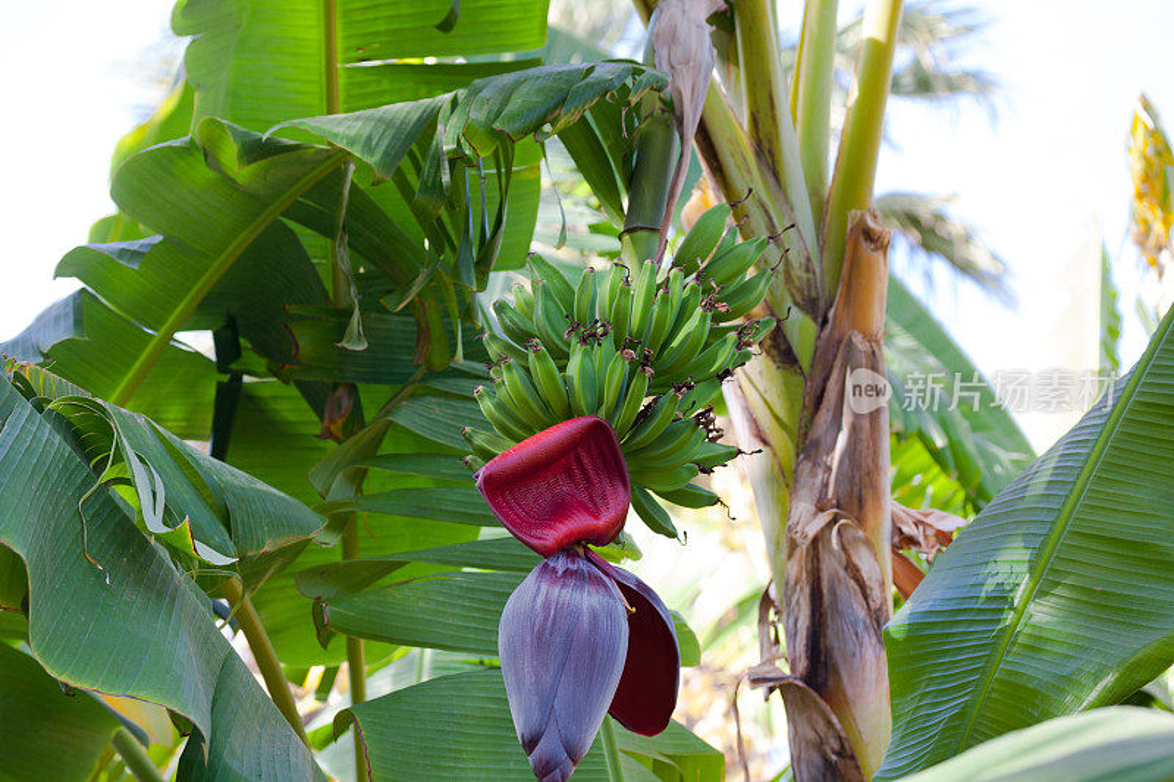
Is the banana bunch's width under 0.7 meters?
yes
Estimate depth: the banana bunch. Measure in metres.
1.21
